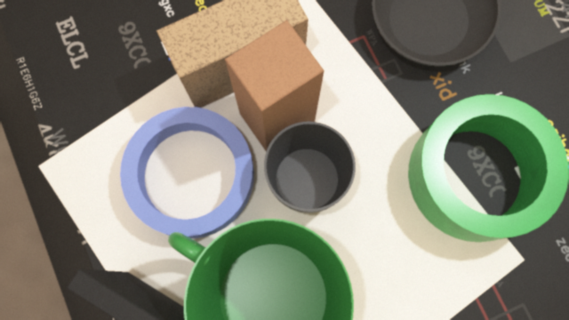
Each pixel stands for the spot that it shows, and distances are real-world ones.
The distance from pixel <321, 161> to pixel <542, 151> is 16.6 cm.
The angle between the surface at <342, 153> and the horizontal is 84°.
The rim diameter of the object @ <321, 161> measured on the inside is 6.2 cm.
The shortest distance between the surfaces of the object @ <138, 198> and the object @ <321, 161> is 1.3 cm.
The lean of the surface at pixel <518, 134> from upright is 0°.
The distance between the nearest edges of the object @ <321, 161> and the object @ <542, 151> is 5.0 cm.
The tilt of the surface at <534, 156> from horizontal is 90°.
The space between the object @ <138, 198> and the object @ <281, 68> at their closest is 1.0 cm.
